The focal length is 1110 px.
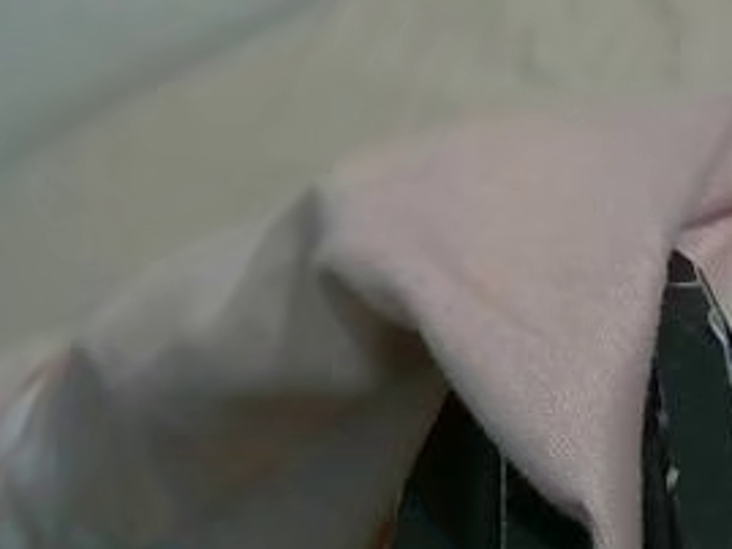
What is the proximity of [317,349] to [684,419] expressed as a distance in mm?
37

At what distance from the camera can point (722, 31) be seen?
752mm

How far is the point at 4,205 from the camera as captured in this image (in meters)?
0.868

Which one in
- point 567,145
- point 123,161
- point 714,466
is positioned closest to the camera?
point 714,466

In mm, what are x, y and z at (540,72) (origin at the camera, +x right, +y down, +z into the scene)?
(124, -145, 777)

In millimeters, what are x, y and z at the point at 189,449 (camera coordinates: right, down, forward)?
(-19, 19, 125)

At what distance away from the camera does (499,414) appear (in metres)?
0.076

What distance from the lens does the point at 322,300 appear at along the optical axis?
0.320ft

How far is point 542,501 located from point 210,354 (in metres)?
0.046

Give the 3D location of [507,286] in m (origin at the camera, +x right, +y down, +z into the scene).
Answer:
(0.010, 0.001, 0.082)

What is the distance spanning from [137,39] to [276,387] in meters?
0.851

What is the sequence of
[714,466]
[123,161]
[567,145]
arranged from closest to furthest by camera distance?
[714,466], [567,145], [123,161]

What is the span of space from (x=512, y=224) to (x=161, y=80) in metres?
0.858

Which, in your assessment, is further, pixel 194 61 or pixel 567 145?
pixel 194 61

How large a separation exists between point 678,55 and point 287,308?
0.704 meters

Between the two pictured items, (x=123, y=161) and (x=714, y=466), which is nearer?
(x=714, y=466)

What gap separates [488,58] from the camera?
2.638 ft

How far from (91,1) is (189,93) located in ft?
0.352

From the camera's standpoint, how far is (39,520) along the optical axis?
161 mm

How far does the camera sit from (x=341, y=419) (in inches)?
4.27

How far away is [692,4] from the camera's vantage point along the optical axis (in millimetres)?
782

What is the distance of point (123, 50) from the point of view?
36.00 inches
